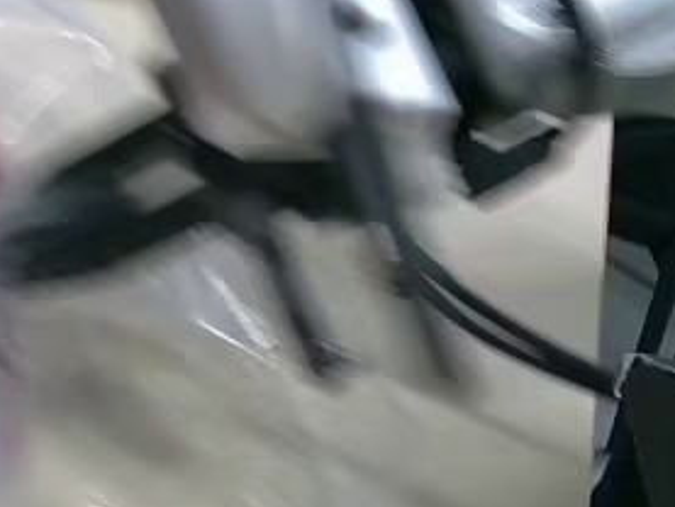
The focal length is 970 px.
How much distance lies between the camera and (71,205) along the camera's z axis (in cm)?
24.7

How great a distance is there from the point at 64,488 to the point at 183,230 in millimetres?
75

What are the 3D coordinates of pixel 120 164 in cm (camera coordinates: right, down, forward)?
(-5.6, -2.3, 24.3)

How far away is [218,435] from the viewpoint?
0.28 metres

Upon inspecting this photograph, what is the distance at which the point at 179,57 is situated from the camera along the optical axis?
216mm

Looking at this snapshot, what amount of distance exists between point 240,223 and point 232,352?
3.06 inches

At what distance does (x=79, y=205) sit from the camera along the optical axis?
24.6 cm

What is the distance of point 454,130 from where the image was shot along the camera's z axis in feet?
0.77

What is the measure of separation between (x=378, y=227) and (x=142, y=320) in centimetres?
12.6

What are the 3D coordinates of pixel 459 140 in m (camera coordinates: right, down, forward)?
(0.028, -0.027, 0.238)

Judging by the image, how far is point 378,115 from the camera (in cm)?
20.0

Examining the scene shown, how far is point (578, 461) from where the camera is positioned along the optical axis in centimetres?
32.6

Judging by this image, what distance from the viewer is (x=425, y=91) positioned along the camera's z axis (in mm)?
209

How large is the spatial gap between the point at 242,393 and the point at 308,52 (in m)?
0.13

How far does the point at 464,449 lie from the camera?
1.024ft

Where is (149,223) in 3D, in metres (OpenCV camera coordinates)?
(-0.048, -0.007, 0.243)

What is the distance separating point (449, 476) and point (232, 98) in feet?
0.49

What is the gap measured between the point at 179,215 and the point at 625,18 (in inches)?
4.45
